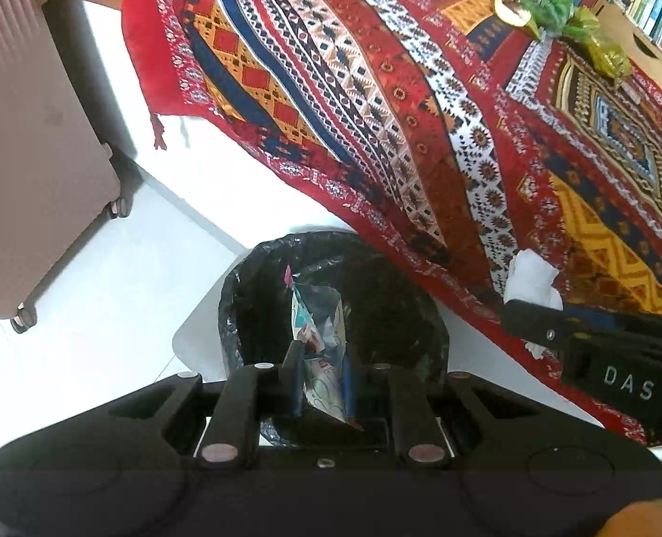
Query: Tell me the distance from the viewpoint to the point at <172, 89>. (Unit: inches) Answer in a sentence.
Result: The camera is 14.0 inches from the point at <172, 89>.
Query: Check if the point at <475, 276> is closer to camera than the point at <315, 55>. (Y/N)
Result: N
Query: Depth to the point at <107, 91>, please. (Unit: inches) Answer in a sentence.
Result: It's about 21.9 inches away.
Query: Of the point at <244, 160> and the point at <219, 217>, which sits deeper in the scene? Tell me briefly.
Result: The point at <219, 217>, I'd say.
